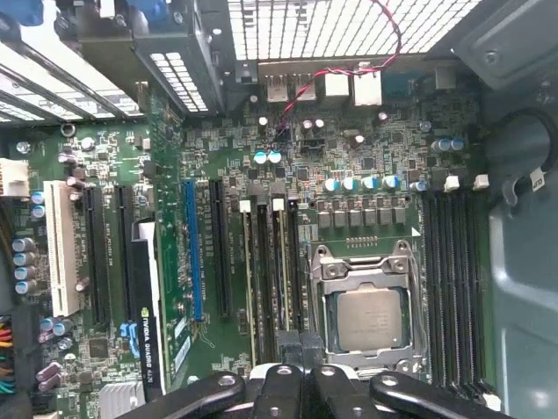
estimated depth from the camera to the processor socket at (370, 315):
9.2in
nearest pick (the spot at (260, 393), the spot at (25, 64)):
The spot at (260, 393)
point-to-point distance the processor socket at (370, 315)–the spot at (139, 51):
8.0in
